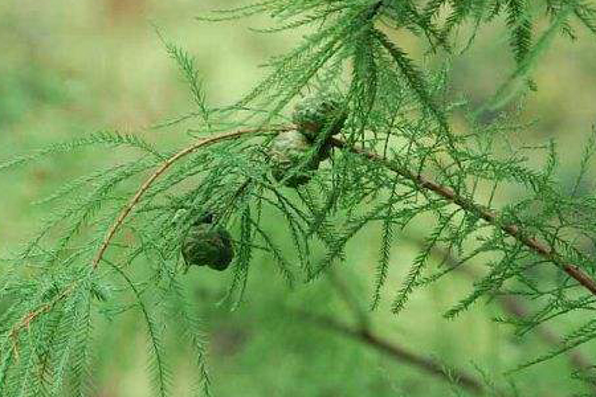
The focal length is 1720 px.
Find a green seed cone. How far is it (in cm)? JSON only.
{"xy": [292, 158], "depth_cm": 74.2}
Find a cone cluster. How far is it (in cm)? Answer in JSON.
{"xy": [306, 139], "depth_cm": 74.9}
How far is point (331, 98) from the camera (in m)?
0.748
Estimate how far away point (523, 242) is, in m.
0.785
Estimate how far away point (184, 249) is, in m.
0.756
